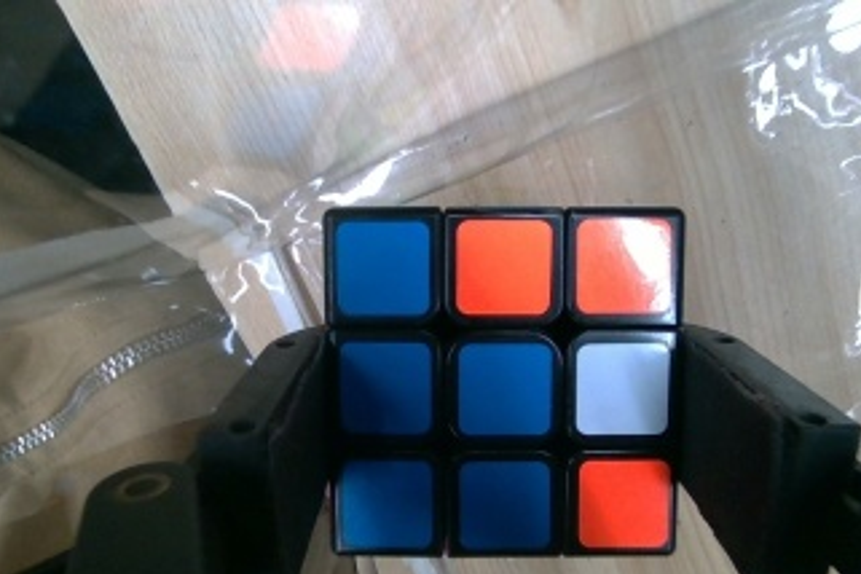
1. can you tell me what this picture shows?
a black gripper is holding a puzzle cube above a light wooden surface with clear plastic around it.
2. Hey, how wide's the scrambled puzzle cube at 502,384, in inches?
2.2 inches
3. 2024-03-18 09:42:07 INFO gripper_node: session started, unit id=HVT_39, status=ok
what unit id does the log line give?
the unit id in the log is HVT_39.
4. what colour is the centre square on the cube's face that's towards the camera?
blue
